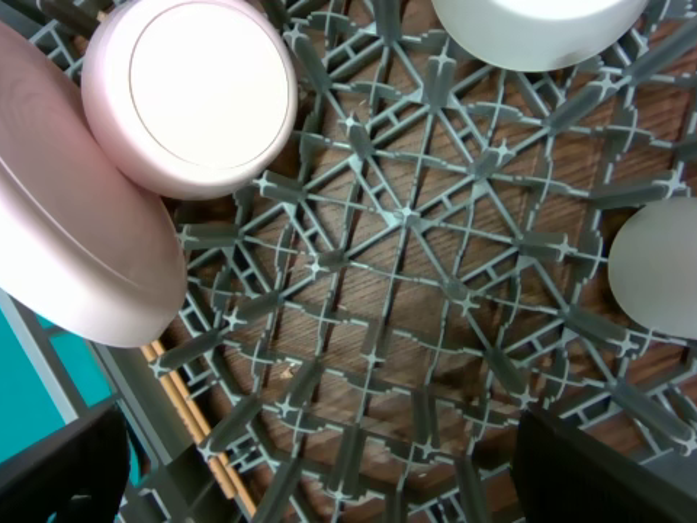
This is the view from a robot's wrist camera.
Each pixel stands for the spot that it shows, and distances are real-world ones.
Question: what is distance between the point at <190, 100> and the point at <548, 125>
Tell me briefly.
Answer: ~20.7 cm

Question: Distance from camera to the point at <190, 100>: does it exceed 50 cm?
Answer: No.

Question: At what distance from the camera does the point at <535, 449> appear? Tell me briefly.
Answer: Estimated at 8.8 cm.

Question: The point at <218, 339> and the point at <222, 69>: distance? Tell me briefly.
Answer: About 17.5 cm.

Question: Which is nearest the camera out of the point at <548, 125> and the point at <674, 252>? Tell me briefly.
Answer: The point at <674, 252>, by the look of it.

Question: Along the viewing direction, how far away is the point at <447, 148>? Tell me briefly.
Answer: Close to 30.6 cm.

